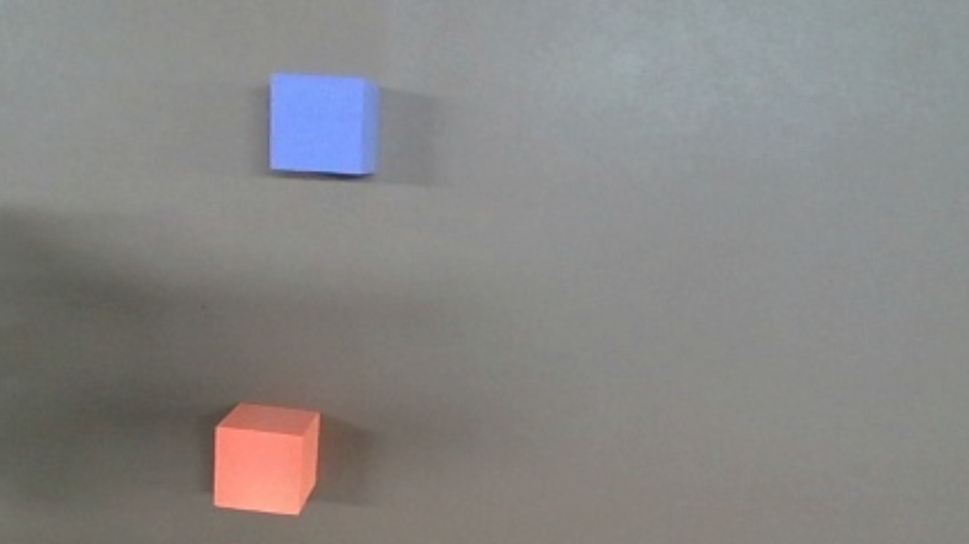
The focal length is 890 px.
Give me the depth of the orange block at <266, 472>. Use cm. 63
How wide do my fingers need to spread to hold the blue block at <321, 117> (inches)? 3
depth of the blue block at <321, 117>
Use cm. 57
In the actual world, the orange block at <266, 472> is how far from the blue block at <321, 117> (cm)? 25
